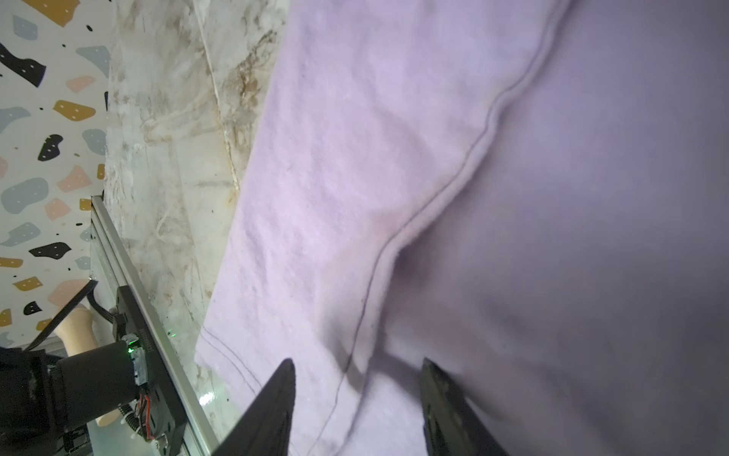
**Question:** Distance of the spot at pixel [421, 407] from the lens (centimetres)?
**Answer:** 9.3 centimetres.

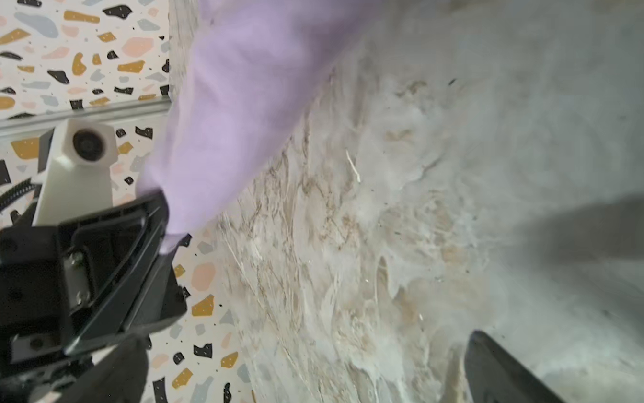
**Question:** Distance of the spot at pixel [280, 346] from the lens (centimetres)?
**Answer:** 40.8 centimetres.

